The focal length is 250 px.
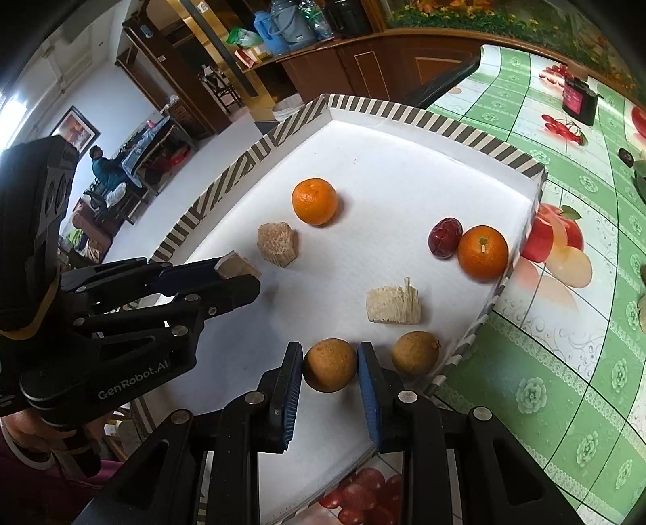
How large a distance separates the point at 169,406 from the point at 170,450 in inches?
6.07

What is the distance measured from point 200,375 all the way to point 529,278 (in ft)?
0.802

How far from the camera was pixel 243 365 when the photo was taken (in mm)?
159

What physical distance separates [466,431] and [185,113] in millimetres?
3903

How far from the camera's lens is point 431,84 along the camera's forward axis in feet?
0.799

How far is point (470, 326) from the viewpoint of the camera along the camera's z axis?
0.385 ft

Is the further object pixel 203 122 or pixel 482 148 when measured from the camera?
pixel 203 122

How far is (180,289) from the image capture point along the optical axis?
0.463 feet

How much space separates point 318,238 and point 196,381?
14.6 cm

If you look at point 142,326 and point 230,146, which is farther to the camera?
point 230,146

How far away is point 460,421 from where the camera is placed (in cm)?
6.7

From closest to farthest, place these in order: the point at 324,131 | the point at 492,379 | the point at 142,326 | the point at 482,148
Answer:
the point at 142,326, the point at 492,379, the point at 482,148, the point at 324,131

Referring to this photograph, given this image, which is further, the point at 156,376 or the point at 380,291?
the point at 380,291

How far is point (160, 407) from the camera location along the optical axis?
0.157m

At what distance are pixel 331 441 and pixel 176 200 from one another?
9.399ft

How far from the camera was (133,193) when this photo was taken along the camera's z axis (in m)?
2.492

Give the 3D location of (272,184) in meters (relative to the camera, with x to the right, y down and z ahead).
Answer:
(-0.050, -0.097, 0.219)

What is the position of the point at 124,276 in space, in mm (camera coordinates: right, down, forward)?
(-123, -7, 115)

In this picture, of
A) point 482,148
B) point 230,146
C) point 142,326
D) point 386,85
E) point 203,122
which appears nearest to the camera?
point 142,326

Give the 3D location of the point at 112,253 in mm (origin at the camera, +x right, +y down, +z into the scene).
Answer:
(-3114, -492, 2635)

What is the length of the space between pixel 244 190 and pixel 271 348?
0.508ft

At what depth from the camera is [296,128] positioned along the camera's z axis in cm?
21.4

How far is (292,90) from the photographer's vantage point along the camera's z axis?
1.455 meters
